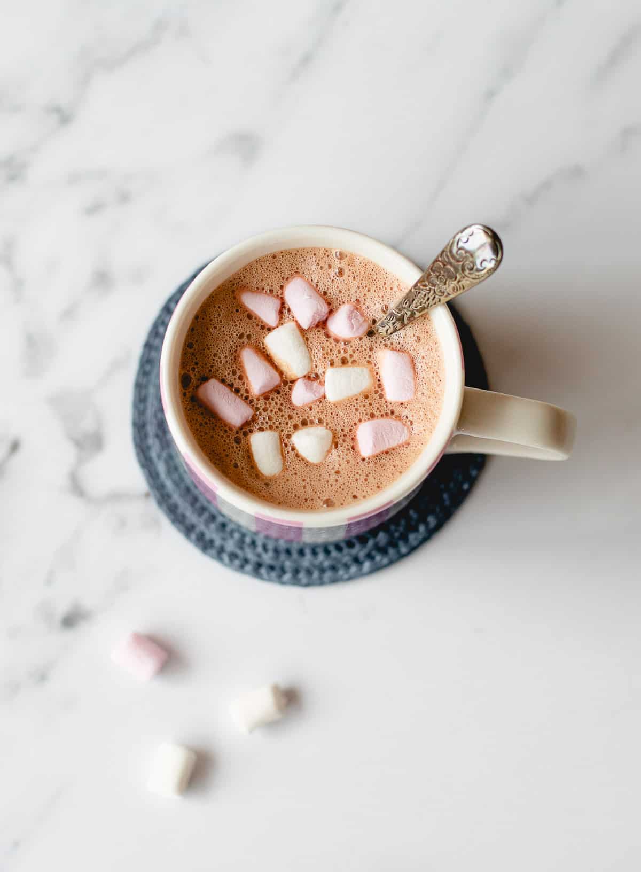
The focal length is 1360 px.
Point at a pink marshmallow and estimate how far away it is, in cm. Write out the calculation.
Location: (224, 403)
Edges: (201, 386), (248, 420)
Span in pixels = sqrt((248 - 201)^2 + (420 - 386)^2) = 58 px
Physical span: about 1.7 cm
Distance from the camera = focal length * physical span / span in pixels = 1360 * 1.7 / 58 = 39.9 cm
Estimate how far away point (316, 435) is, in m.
0.40
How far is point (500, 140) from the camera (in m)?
0.47
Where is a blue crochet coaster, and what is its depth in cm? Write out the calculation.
Location: (276, 549)
Edges: (138, 460), (444, 523)
Span in pixels = sqrt((444 - 138)^2 + (523 - 460)^2) = 312 px
Physical span: about 10.2 cm
Distance from the camera = focal length * physical span / span in pixels = 1360 * 10.2 / 312 = 44.5 cm
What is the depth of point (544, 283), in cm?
46.2
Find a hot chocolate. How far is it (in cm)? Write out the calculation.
Location: (311, 379)
Edges: (219, 287), (402, 473)
Span in pixels = sqrt((402 - 219)^2 + (473 - 287)^2) = 261 px
Physical span: about 7.6 cm
Distance from the camera = focal length * physical span / span in pixels = 1360 * 7.6 / 261 = 39.6 cm
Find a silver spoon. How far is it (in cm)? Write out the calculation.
Location: (447, 275)
Edges: (377, 332), (497, 234)
Span in pixels = sqrt((497 - 377)^2 + (332 - 234)^2) = 155 px
Physical span: about 4.1 cm
Distance from the camera = focal length * physical span / span in pixels = 1360 * 4.1 / 155 = 36.0 cm
